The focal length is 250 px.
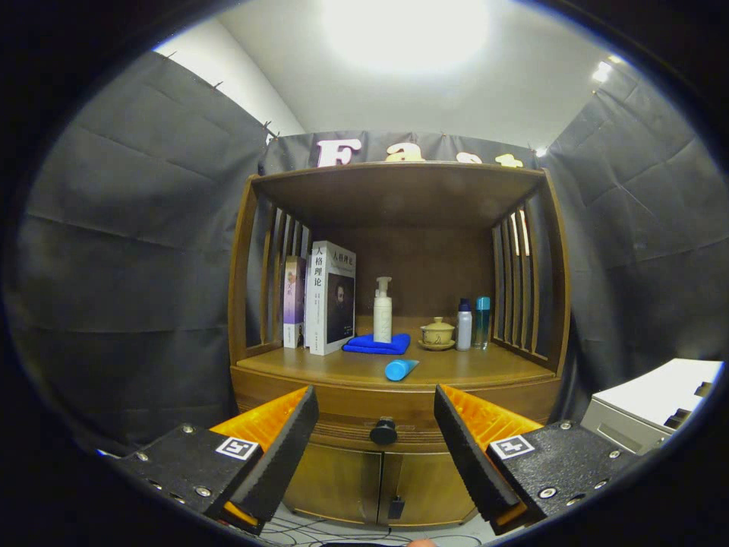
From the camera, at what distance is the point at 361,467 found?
262 mm

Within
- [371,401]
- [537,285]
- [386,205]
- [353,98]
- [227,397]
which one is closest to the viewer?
[371,401]

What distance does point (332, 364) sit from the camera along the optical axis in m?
0.398

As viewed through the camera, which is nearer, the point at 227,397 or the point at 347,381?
the point at 347,381

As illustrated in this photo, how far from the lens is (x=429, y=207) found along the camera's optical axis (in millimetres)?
512

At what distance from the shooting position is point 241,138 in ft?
3.295

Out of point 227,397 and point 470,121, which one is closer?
point 227,397

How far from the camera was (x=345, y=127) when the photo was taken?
1.648m

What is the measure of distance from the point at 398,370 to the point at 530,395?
0.200 m

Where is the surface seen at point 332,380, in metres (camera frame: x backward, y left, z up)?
(-0.317, 0.046, -0.170)

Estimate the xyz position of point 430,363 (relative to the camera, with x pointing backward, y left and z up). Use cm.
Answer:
(-40.0, -11.5, -18.1)

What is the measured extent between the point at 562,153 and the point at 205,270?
187.0 centimetres

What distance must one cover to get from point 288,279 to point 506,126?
1.897 m

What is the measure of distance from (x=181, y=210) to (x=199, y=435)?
100.6 cm

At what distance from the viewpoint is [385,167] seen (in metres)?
0.360

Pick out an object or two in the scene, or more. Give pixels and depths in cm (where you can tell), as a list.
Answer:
- short blue cylindrical tube (400,369): 31.2 cm
- brown wooden cabinet (247,289)
- closed wooden drawer (338,414): 29.2 cm
- wooden countertop (474,368): 34.8 cm
- folded blue cloth (371,346): 49.4 cm
- white pump bottle (382,310): 55.1 cm

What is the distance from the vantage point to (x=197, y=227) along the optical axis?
82.5 centimetres

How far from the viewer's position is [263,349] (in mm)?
430
